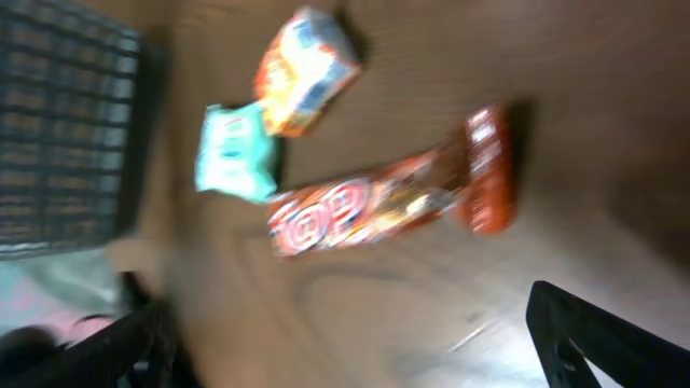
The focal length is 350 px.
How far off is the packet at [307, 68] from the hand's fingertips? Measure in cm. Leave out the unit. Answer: 16.0
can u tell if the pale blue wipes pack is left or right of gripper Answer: left
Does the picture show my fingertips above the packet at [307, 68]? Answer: no
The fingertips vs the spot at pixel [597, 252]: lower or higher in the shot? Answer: lower
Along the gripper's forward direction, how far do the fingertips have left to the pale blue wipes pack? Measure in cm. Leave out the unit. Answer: 19.2
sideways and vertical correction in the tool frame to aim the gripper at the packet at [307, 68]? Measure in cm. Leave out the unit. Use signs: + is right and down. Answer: [-2.1, -5.2]
